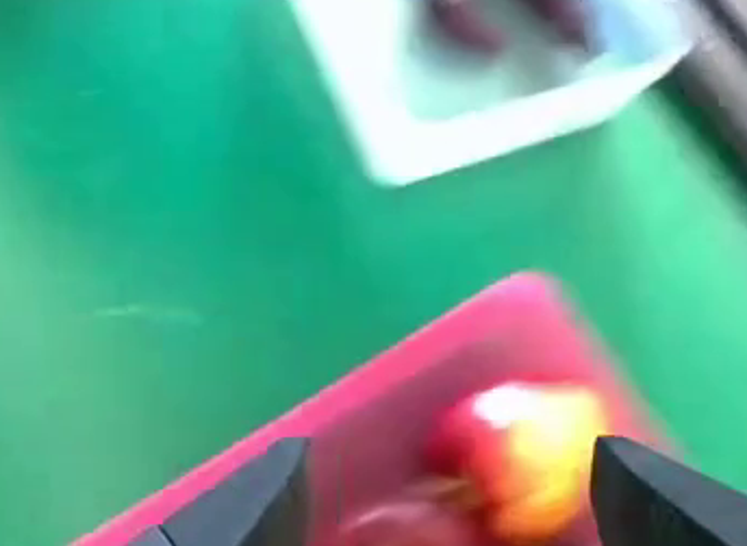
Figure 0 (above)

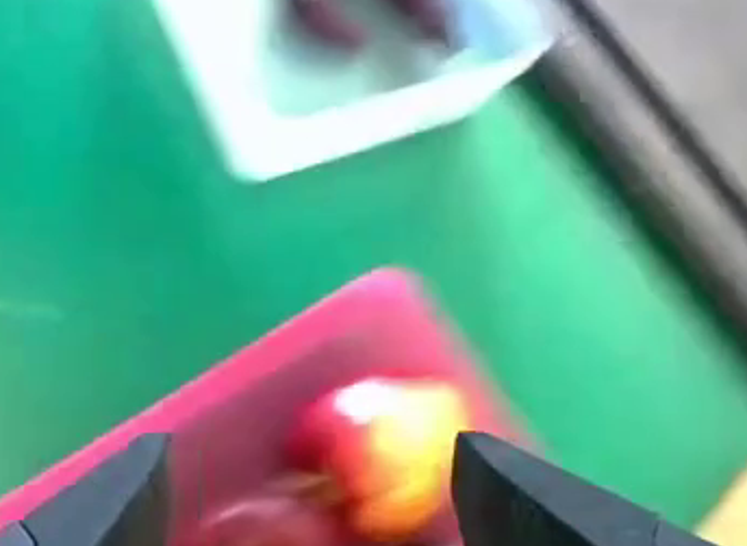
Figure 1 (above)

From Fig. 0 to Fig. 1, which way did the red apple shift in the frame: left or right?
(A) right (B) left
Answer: (B)
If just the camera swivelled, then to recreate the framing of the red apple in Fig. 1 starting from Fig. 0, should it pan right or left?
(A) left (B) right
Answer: (B)
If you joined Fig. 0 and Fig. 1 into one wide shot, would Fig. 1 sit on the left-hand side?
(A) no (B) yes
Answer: (A)
